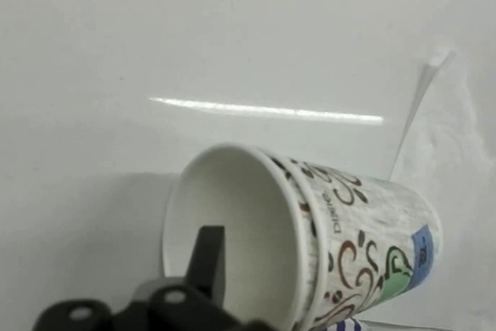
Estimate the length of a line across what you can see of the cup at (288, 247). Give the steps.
True size ≈ 13.3 cm
Edge pixels: (165, 216), (423, 282)
Apparent size = √((423 - 165)² + (282 - 216)²) = 266 px
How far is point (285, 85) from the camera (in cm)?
26.7
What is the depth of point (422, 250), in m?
0.26
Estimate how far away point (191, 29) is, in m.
0.23
